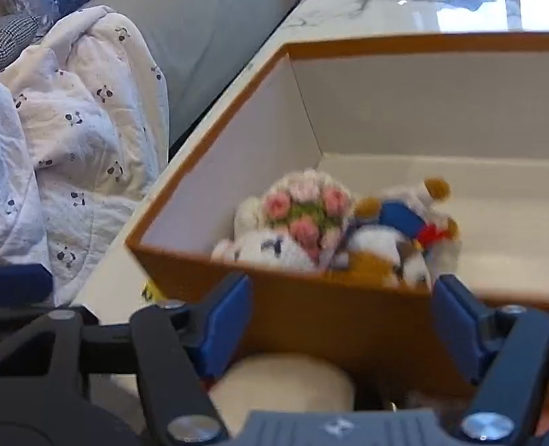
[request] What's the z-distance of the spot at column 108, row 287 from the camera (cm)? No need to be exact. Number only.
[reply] 42
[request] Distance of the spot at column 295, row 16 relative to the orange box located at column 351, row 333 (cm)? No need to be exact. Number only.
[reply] 63
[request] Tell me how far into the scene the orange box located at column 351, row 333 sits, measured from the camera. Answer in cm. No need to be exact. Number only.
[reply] 22
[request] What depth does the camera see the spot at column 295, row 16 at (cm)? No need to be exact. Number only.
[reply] 73
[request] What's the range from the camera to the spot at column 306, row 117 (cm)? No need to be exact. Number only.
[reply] 41
